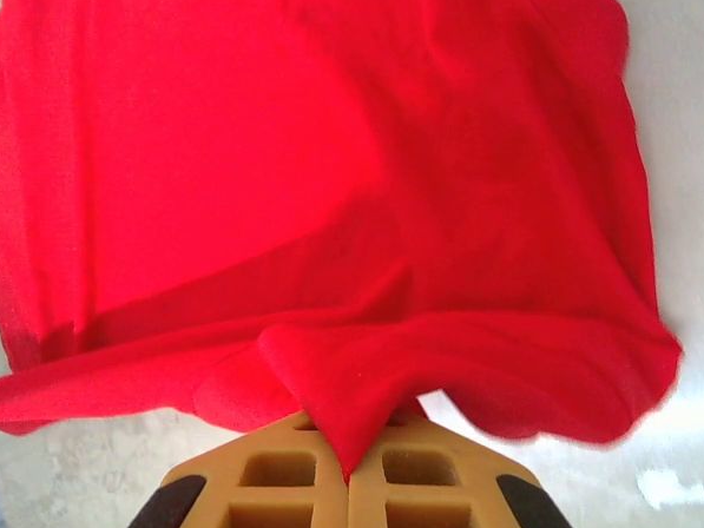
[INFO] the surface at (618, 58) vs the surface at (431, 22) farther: the surface at (431, 22)
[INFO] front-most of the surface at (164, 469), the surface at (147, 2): the surface at (147, 2)
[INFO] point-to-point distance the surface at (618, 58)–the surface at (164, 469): 40.6 cm
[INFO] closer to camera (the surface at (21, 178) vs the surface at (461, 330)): the surface at (461, 330)
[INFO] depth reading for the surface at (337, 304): 24.5 cm
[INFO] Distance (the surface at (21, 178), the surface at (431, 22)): 38.0 cm
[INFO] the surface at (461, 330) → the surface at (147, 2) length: 26.3 cm
